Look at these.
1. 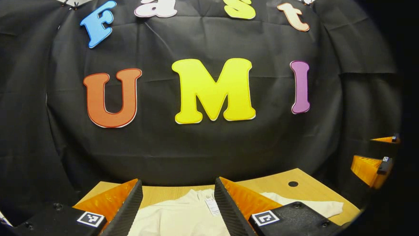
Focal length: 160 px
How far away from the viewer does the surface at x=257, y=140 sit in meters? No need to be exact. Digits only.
0.68

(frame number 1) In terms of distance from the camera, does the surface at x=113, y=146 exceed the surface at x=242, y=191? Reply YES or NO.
YES.

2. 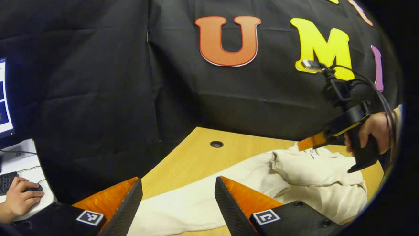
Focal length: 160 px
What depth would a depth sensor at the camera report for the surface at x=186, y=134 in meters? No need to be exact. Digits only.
0.86

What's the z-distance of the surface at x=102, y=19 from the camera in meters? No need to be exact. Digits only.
0.44

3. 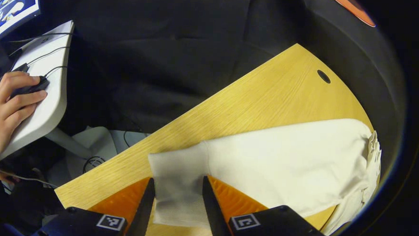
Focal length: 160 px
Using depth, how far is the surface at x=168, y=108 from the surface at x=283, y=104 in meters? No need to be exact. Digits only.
0.69

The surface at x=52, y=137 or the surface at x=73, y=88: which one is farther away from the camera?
surface at x=73, y=88

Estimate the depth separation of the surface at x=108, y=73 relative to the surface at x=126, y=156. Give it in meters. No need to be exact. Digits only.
0.41

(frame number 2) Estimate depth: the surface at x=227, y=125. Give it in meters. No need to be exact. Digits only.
0.76

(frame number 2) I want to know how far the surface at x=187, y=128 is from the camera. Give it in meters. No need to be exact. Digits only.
0.84

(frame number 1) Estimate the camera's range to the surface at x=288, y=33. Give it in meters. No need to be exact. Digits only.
0.66

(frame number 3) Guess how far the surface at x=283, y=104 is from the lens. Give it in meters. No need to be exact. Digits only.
0.24

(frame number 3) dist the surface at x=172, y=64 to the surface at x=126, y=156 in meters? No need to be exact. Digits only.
0.59

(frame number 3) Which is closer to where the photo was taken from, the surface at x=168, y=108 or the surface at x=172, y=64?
surface at x=172, y=64

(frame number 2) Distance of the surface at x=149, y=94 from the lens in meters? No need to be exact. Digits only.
0.79

